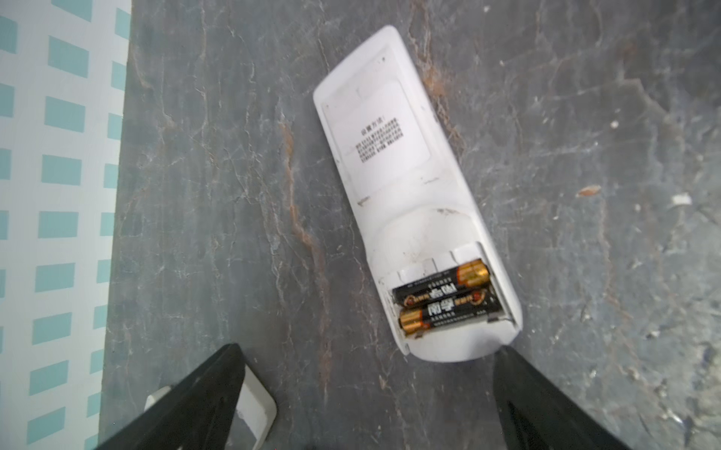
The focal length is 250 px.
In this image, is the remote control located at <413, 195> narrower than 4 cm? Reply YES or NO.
NO
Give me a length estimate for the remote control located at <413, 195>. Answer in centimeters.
14.8 cm
